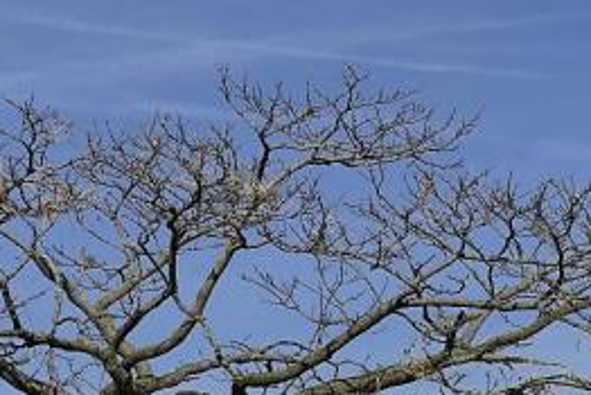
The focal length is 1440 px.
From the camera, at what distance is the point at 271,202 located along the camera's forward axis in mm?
12430

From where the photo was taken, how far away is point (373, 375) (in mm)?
11988

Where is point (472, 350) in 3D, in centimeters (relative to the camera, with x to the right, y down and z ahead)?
(149, 129, 1199)

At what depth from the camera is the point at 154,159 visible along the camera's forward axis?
12377 mm

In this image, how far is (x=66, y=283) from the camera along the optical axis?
12697mm

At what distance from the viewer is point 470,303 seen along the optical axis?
39.4 feet

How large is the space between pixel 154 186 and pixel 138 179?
165mm

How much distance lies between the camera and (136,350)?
1242cm

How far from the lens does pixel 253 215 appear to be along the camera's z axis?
40.6 feet

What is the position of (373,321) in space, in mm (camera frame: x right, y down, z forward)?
(658, 1050, 12127)

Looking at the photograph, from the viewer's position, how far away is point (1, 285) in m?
12.5

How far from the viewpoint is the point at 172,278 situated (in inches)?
487

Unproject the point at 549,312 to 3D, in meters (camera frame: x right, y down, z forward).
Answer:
(2.13, 0.96, 11.96)
